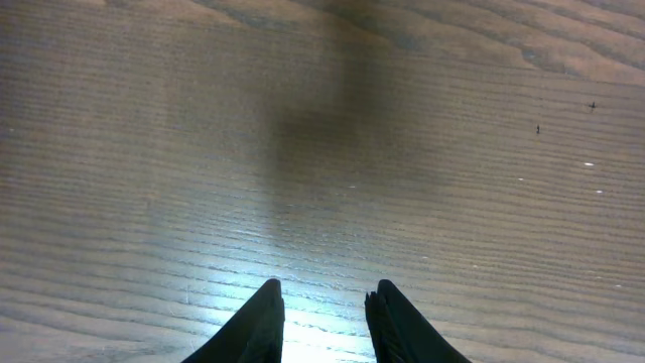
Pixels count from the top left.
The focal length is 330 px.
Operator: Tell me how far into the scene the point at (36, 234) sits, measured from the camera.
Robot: 17.5 centimeters
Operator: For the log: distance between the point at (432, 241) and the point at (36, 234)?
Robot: 21.9 centimeters
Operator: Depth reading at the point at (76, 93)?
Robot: 17.7 centimeters
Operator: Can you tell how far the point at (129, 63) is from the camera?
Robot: 17.9 centimeters
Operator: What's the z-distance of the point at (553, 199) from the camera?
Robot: 19.5 centimeters
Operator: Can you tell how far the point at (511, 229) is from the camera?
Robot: 19.3 centimeters
